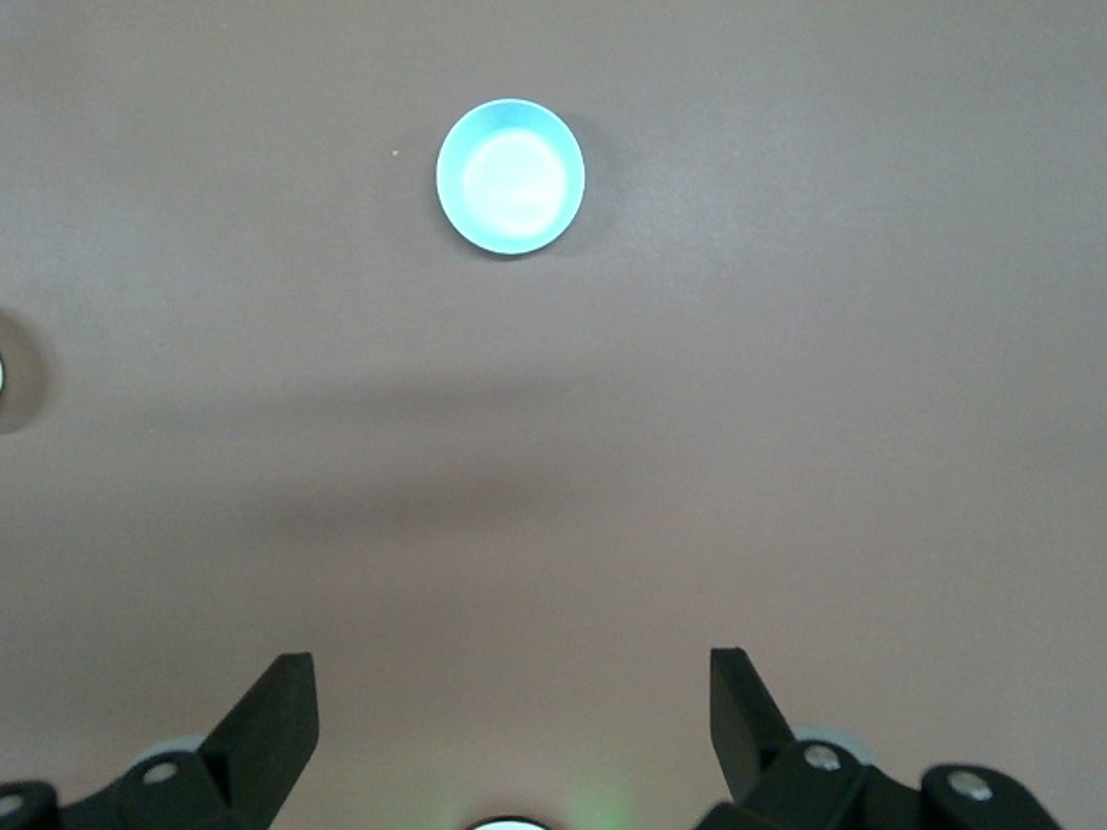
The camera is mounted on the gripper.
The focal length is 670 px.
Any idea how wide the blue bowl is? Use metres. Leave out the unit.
0.122
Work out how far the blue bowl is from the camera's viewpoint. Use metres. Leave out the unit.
0.576
